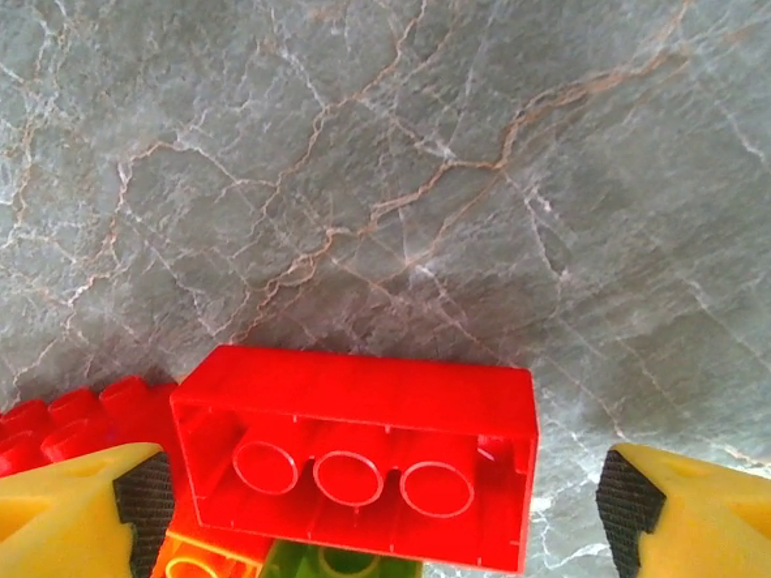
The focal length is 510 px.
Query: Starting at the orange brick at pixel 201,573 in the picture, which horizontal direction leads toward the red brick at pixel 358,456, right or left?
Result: right
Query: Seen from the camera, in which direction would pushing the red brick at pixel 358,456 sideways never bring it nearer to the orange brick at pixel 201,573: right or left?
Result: right
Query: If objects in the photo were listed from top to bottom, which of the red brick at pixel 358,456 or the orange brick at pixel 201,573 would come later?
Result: the orange brick
